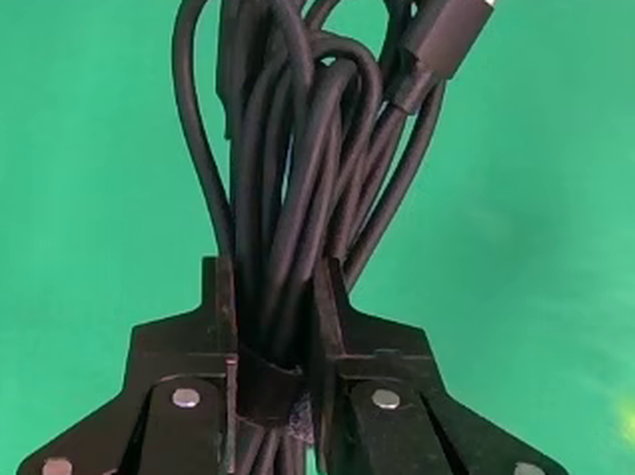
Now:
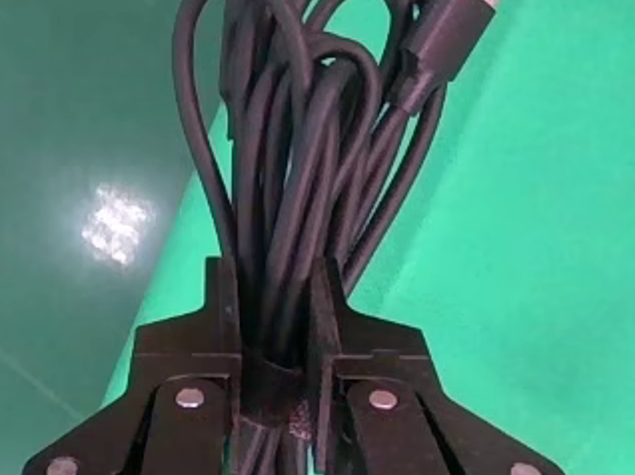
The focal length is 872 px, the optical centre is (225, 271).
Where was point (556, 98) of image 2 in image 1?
out of view
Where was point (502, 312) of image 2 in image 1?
out of view
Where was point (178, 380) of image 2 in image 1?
on the gripper
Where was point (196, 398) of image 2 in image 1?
on the gripper
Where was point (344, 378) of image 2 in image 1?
on the gripper
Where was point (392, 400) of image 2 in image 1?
on the gripper
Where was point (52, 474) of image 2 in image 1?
on the gripper
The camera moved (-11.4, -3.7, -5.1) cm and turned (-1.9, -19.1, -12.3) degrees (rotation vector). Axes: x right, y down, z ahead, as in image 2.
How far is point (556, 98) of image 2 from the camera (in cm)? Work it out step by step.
In image 1: out of view, so can't triangulate
Estimated depth: about 32.8 cm
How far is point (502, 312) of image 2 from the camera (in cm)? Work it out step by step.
In image 1: out of view, so can't triangulate
Estimated depth: about 34.6 cm
